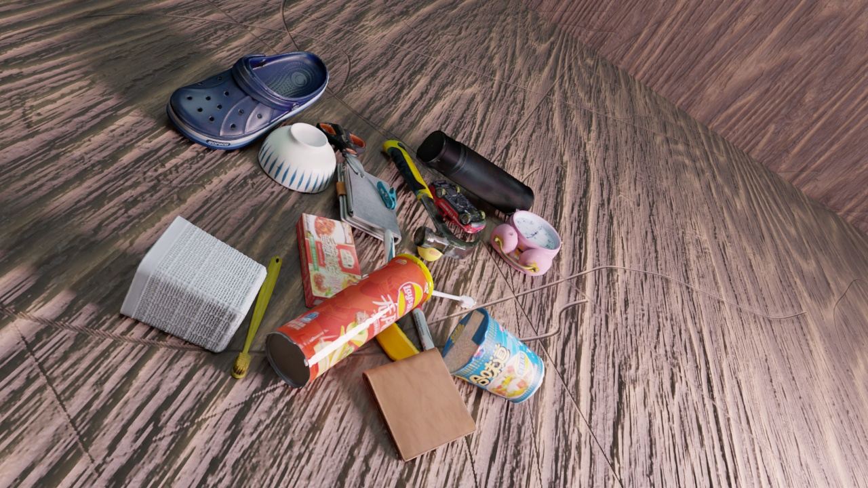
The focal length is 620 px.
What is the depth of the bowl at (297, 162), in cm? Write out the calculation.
Edge pixels: (258, 157), (336, 157)
Real size across the line of sight ≈ 11.8 cm
Size in the image = 336 - 258 = 78 px
Depth = focal length * real size / size in the image = 620 * 11.8 / 78 = 93.8 cm
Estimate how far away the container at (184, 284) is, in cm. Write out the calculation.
Edge pixels: (142, 259), (245, 318)
Real size across the line of sight ≈ 12.5 cm
Size in the image = sqrt((245 - 142)^2 + (318 - 259)^2) = 119 px
Depth = focal length * real size / size in the image = 620 * 12.5 / 119 = 65.1 cm
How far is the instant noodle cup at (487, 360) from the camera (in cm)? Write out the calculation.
Edge pixels: (454, 327), (532, 395)
Real size across the line of sight ≈ 13.5 cm
Size in the image = sqrt((532 - 454)^2 + (395 - 327)^2) = 103 px
Depth = focal length * real size / size in the image = 620 * 13.5 / 103 = 81.3 cm
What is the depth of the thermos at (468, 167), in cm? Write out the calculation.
Edge pixels: (422, 141), (531, 207)
Real size across the line of sight ≈ 22.9 cm
Size in the image = sqrt((531 - 422)^2 + (207 - 141)^2) = 127 px
Depth = focal length * real size / size in the image = 620 * 22.9 / 127 = 111.8 cm
